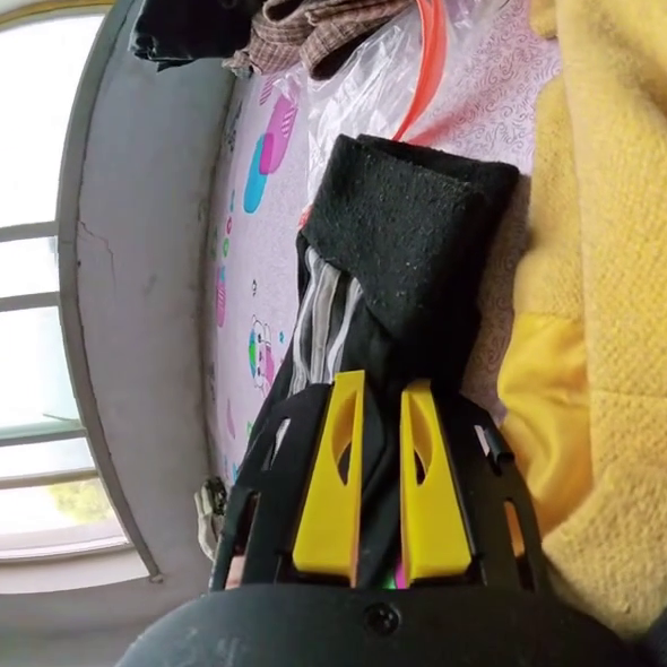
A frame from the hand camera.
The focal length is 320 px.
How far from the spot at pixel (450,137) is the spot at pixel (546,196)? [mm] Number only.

96

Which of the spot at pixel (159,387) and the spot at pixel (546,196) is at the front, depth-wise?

spot at pixel (546,196)

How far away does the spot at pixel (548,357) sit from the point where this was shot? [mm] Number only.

93

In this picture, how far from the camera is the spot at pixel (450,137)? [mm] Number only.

180

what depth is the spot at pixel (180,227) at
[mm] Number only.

1011

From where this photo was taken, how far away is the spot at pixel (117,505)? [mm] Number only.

1185

